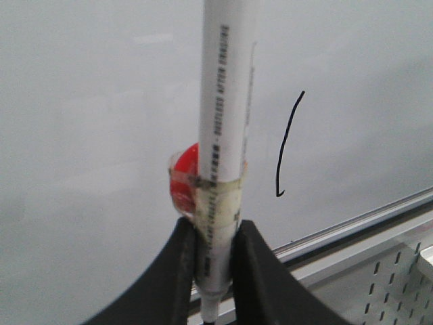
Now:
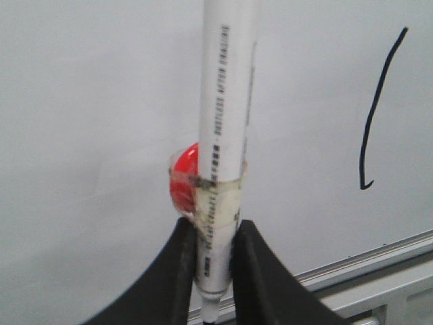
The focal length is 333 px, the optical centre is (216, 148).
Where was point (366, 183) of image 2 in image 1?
[280, 192]
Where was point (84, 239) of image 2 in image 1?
[70, 231]
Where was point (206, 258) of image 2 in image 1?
moved
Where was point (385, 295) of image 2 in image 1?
hidden
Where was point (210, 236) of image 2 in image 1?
moved
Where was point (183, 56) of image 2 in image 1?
[169, 93]
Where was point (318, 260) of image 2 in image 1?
hidden
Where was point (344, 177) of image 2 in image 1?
[266, 186]
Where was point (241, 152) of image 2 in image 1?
moved
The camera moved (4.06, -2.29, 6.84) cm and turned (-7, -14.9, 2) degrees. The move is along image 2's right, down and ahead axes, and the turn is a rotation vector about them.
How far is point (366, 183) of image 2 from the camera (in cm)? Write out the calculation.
In image 1: (280, 192)
Lens distortion: small
With the camera's turn undone = (280, 192) rotated by (7, 14.9, -2) degrees = (377, 149)
Shift in y = 149 - 183 = -34 px
Pixels from centre = 149 - 148 = 1 px
Depth = (focal length * move down - pixels from centre * move ahead) / shift = (333 * (-2.29) - 1 * 6.84) / (-34) = (-762.57 - 6.84) / (-34) = -769.41 / (-34) = 22.6 cm
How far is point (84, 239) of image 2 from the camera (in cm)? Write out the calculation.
In image 1: (70, 231)
Lens distortion: small
With the camera's turn undone = (70, 231) rotated by (7, 14.9, -2) degrees = (169, 187)
Shift in x = 169 - 84 = 85 px
Pixels from centre = 169 - 216 = -47 px
Depth = (focal length * move right - pixels from centre * move ahead) / shift = (333 * 4.06 - (-47) * 6.84) / 85 = (1351.98 - (-321.48)) / 85 = 1673.46 / 85 = 19.7 cm
